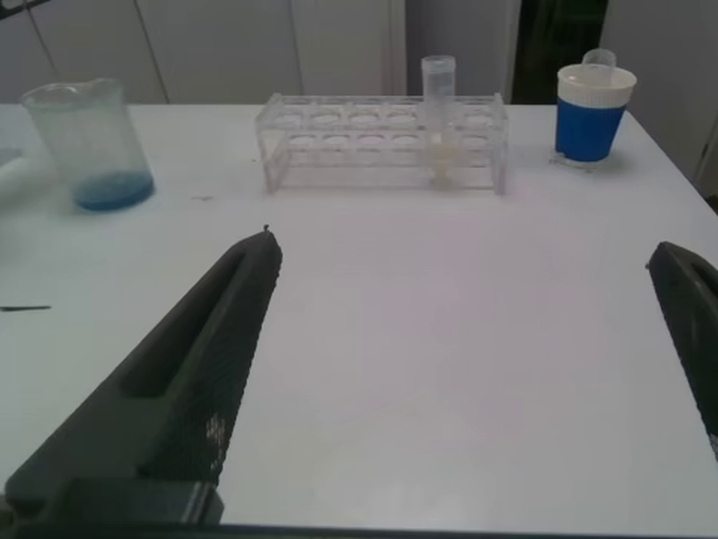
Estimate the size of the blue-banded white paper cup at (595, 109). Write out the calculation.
Physical span ~ 9.6 cm
Edges: (593, 161), (598, 66)
Span in the image = sqrt((598 - 593)**2 + (161 - 66)**2) = 95 px
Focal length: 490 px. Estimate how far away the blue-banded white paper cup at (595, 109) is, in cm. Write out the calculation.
Depth = focal length * physical span / span in the image = 490 * 9.6 / 95 = 49.5 cm
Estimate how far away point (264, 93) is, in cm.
139.3
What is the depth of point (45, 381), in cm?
31.1
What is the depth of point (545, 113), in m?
0.652
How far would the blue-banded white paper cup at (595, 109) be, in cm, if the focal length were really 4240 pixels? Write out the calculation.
Depth = focal length * physical span / span in the image = 4240 * 9.6 / 95 = 428.5 cm
